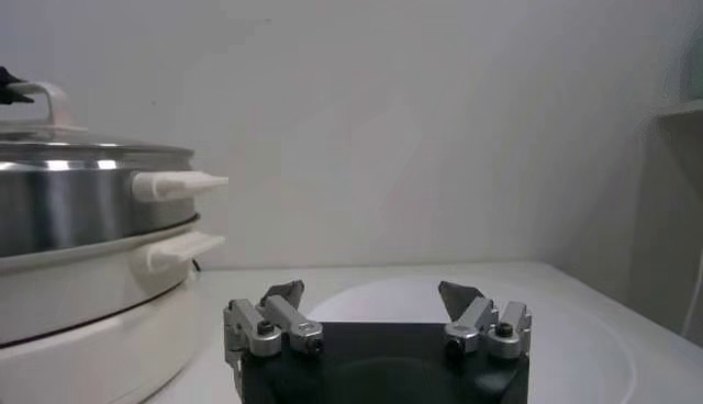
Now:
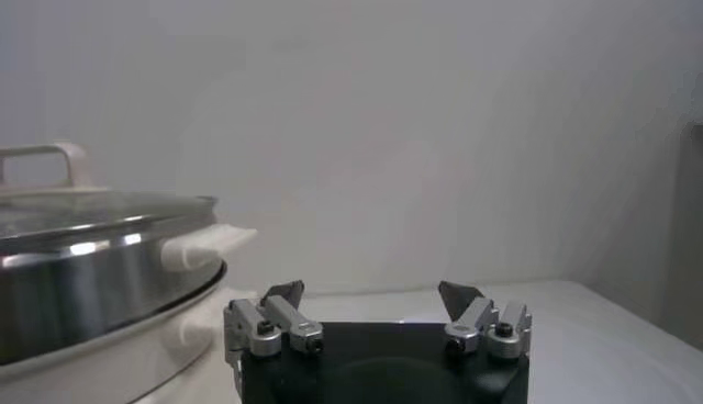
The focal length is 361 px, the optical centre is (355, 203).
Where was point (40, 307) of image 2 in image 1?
[13, 213]
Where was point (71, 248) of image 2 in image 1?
[47, 163]
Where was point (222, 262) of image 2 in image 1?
[196, 211]
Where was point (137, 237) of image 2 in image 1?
[111, 164]
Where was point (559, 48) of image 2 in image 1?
[537, 37]
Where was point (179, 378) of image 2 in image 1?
[147, 306]
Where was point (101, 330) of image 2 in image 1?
[72, 244]
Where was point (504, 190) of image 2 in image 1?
[480, 172]
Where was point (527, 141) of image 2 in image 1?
[504, 124]
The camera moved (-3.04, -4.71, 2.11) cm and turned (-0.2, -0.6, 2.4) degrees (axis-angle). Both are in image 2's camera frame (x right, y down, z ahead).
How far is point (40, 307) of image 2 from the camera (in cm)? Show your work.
Same point in image 1: (13, 213)
Lens distortion: small
With the camera's turn undone = (13, 213) rotated by (0.2, 0.6, -2.4) degrees = (21, 226)
Disparity in y = 226 − 307 = -81 px
Pixels from centre = 226 − 203 = 23 px
Depth = (focal length × move down − pixels from centre × move ahead) ÷ disparity = (361 × (-4.71) − 23 × 2.11) ÷ (-81) = (-1700.31 − 48.53) ÷ (-81) = -1748.84 ÷ (-81) = 21.6 cm
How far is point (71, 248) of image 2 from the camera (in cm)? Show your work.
Same point in image 1: (47, 163)
Lens distortion: small
With the camera's turn undone = (47, 163) rotated by (0.2, 0.6, -2.4) degrees = (52, 175)
Disparity in y = 175 − 248 = -73 px
Pixels from centre = 175 − 203 = -28 px
Depth = (focal length × move down − pixels from centre × move ahead) ÷ disparity = (361 × (-4.71) − (-28) × 2.11) ÷ (-73) = (-1700.31 − (-59.08)) ÷ (-73) = -1641.23 ÷ (-73) = 22.5 cm
